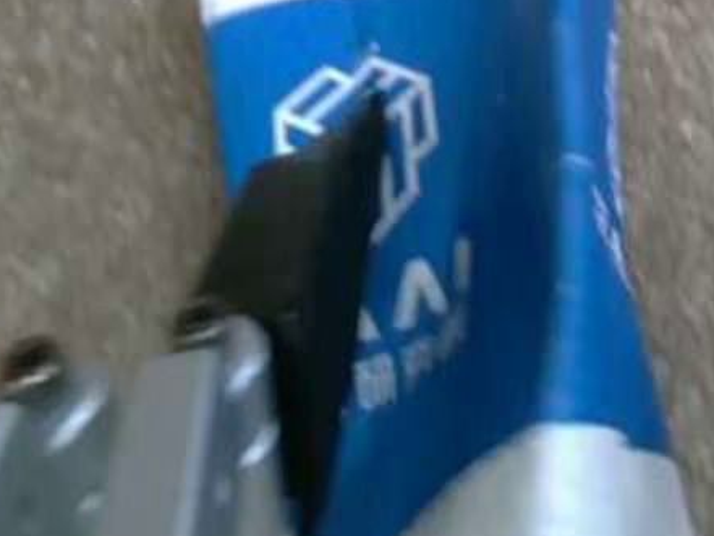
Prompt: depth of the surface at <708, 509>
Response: 5.1 inches

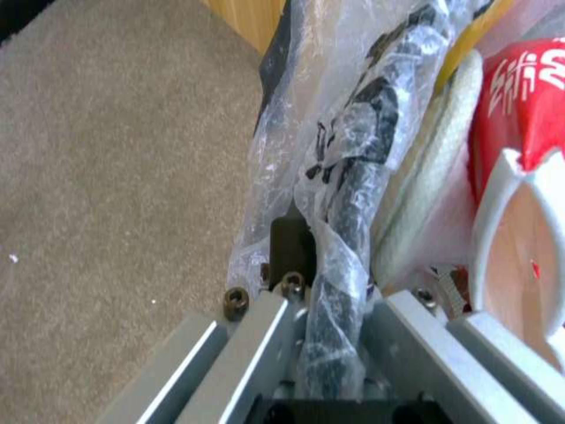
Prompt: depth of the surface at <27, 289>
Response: 15.0 inches

